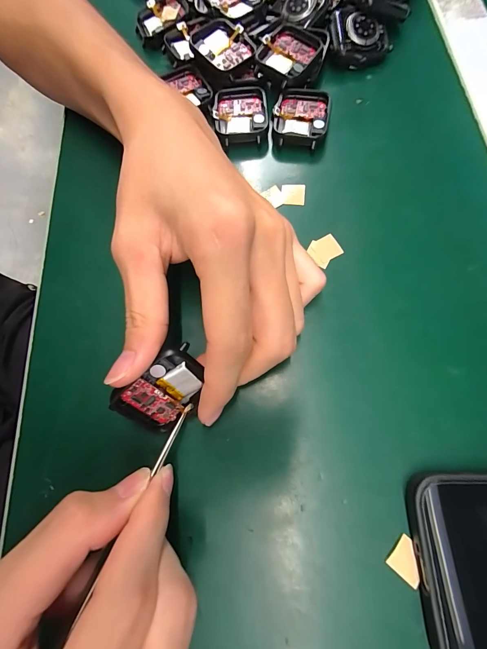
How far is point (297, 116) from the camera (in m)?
0.198
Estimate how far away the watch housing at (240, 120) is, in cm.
20.7
